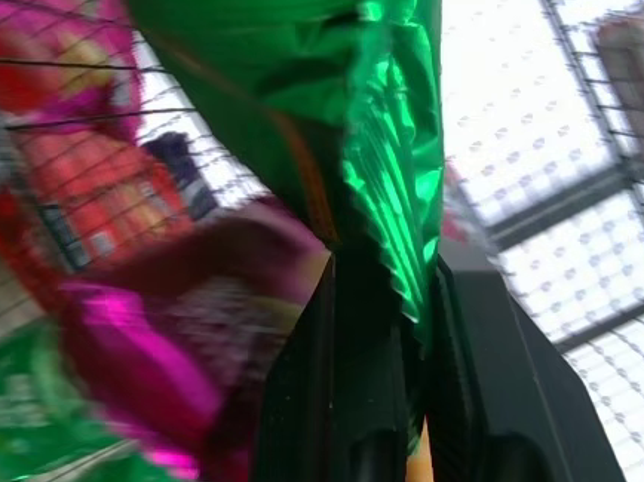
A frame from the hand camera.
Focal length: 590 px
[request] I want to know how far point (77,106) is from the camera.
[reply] Roughly 39.4 cm from the viewpoint.
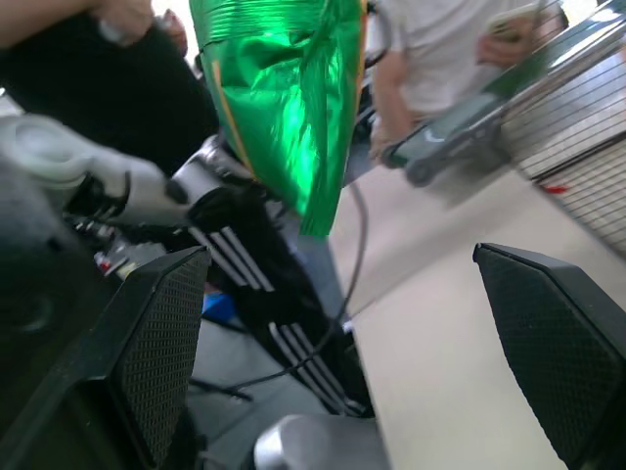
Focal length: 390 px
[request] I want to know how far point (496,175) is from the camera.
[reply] Roughly 49.8 cm from the viewpoint.
